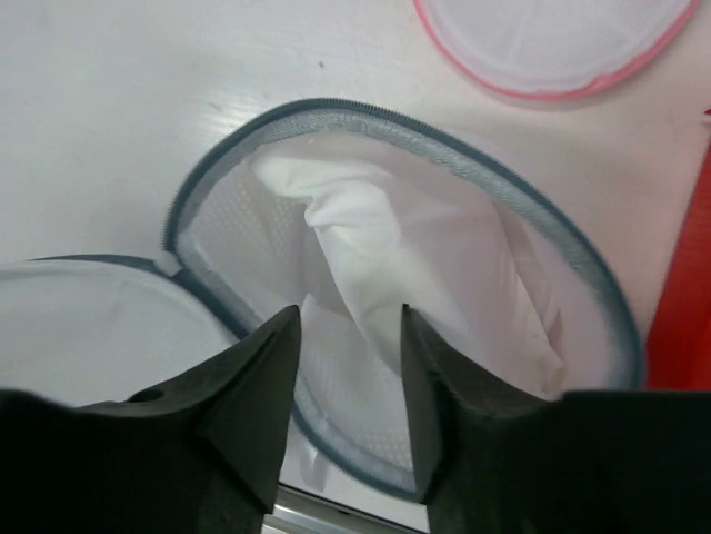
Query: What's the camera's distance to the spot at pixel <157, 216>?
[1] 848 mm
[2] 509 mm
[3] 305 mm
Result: 3
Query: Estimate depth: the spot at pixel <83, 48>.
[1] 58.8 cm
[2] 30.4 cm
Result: 2
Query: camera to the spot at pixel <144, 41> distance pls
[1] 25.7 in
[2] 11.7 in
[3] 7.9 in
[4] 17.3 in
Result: 2
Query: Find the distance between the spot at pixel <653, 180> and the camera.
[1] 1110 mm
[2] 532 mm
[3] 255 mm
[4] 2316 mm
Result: 3
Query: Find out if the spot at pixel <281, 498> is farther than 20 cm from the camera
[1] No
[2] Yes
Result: 2
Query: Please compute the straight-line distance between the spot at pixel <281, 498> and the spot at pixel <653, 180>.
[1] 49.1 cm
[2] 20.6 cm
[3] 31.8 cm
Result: 3
